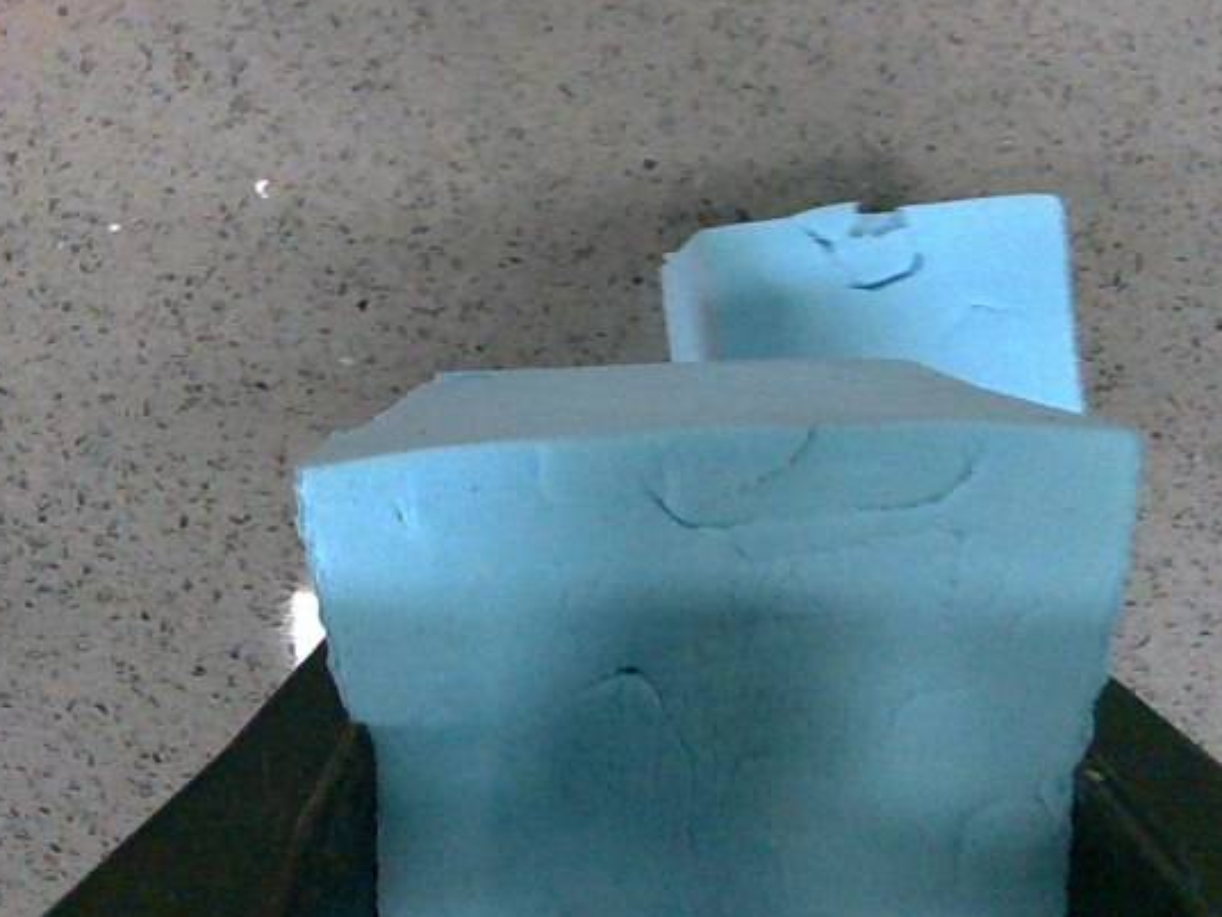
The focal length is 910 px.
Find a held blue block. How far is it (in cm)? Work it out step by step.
Location: (729, 631)
Opposite edges: (331, 642), (1107, 642)
Apparent size = 1107 - 331 = 776 px
Actual size ≈ 5.9 cm
Depth = focal length · actual size / apparent size = 910 · 5.9 / 776 = 6.9 cm
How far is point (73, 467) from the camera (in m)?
0.200
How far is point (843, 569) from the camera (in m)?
0.066
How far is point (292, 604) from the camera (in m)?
0.202
